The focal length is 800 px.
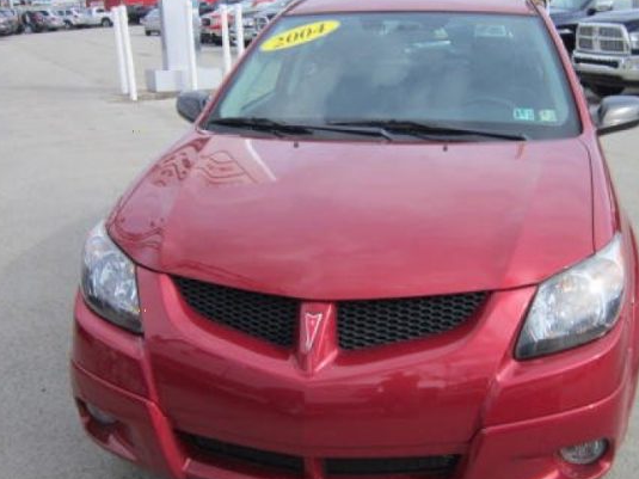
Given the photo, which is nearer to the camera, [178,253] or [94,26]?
[178,253]

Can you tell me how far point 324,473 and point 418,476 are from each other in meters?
0.28

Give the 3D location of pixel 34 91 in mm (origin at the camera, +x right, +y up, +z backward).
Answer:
(-5657, 2940, -16401)

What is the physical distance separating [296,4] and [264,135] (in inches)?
56.4

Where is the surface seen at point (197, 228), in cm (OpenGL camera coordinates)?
(-39, 3, -265)

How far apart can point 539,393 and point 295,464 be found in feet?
2.45

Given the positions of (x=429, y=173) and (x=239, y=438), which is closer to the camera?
(x=239, y=438)

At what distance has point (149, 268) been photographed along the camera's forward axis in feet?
8.42

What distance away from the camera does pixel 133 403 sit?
8.11ft

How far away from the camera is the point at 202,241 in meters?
2.58

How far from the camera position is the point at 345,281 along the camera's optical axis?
233cm

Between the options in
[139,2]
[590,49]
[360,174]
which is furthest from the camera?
[139,2]

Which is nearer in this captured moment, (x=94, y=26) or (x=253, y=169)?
(x=253, y=169)

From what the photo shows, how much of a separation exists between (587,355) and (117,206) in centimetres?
176

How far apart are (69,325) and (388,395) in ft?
9.12

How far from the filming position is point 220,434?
7.80 ft

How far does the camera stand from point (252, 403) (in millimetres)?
2295

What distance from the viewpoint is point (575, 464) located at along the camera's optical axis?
2.43 meters

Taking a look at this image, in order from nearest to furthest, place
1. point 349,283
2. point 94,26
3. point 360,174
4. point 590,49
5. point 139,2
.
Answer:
point 349,283, point 360,174, point 590,49, point 94,26, point 139,2

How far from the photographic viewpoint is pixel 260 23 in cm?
2611

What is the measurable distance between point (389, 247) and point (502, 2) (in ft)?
7.89

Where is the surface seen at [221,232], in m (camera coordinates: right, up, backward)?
(-0.31, 0.02, -2.61)

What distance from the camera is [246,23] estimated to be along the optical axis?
28195 millimetres
